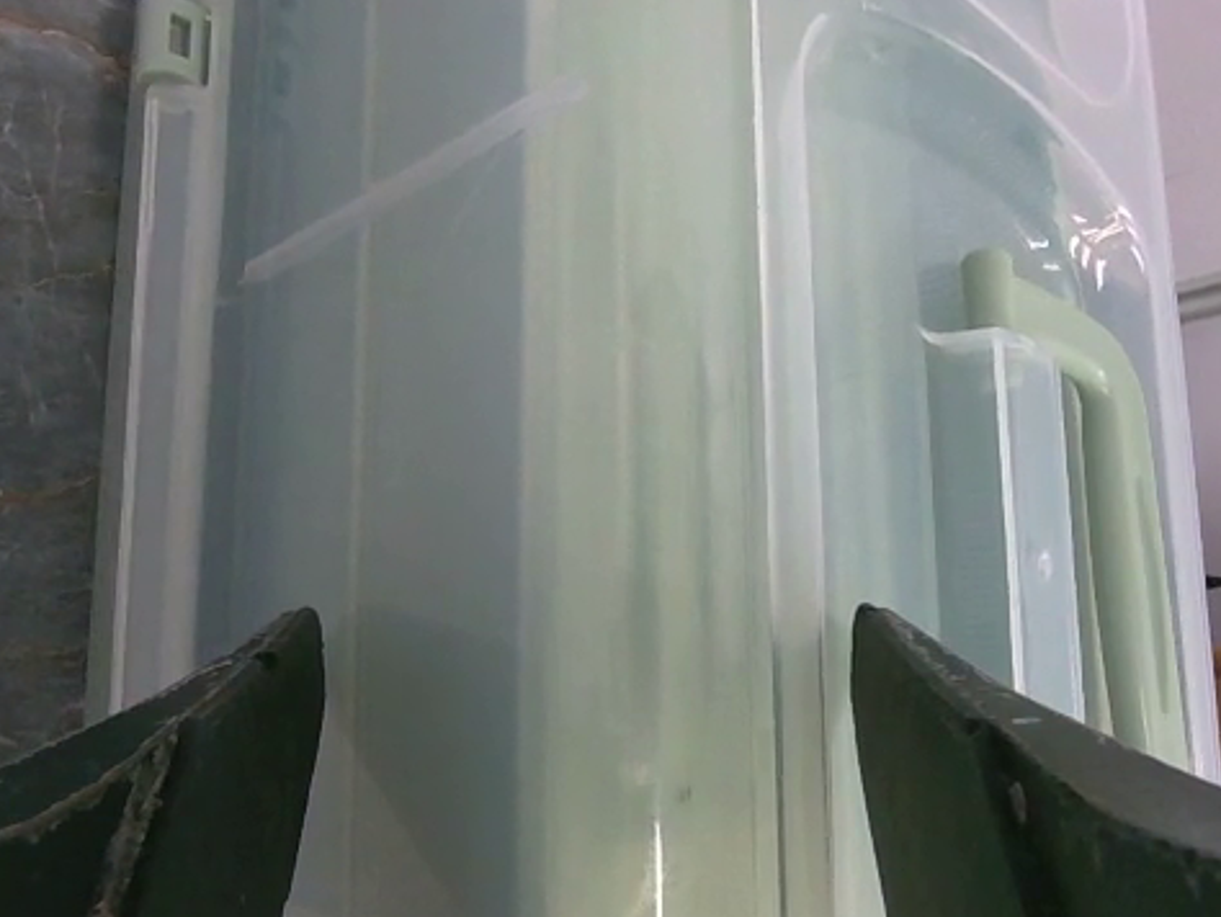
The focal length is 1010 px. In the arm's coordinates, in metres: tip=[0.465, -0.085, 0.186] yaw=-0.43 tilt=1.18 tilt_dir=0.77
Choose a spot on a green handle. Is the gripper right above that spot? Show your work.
Green handle: at (1121, 488)
Going straight down, the gripper lands at: (589, 643)
Error right in the image ≈ 0.111 m
Error up in the image ≈ 0.031 m
Image right, in the arm's axes = (cos(yaw), sin(yaw)) = (cos(-0.43), sin(-0.43)) = (0.909, -0.417)
Image up, in the arm's axes = (-sin(yaw), cos(yaw)) = (0.417, 0.909)
Move = error right * image right + error up * image up = 0.111 * (0.909, -0.417) + 0.031 * (0.417, 0.909) = (0.114, -0.018) m
Goal = tip + move = (0.465, -0.085) + (0.114, -0.018) = (0.579, -0.103) m
Distance to move = sqrt(0.114^2 + (-0.018)^2) = 0.115 m
Lined up (within 0.02 m)? 0.115 >= 0.02, so no
